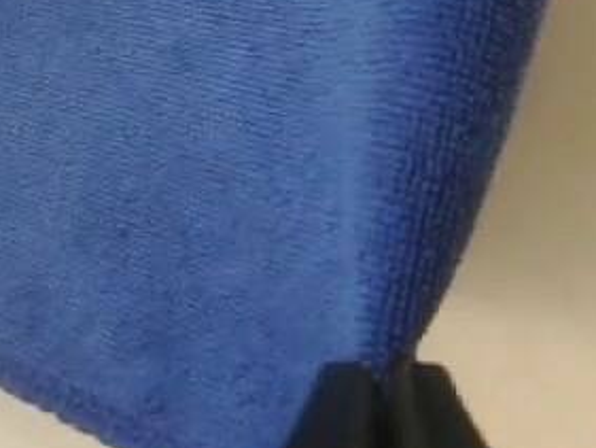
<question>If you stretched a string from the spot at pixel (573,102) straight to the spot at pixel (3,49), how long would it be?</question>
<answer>About 4.5 in.</answer>
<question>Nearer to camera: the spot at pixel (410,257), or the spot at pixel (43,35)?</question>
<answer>The spot at pixel (410,257).</answer>
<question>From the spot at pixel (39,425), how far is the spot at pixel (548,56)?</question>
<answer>About 5.2 in.</answer>
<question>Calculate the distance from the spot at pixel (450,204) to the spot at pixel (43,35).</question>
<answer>About 4.4 in.</answer>
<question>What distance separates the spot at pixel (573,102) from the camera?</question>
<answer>About 8.2 in.</answer>
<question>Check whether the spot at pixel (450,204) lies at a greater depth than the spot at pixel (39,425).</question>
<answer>No.</answer>
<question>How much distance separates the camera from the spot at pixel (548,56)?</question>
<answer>About 8.2 in.</answer>
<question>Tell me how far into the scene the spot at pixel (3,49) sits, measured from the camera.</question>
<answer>About 8.3 in.</answer>
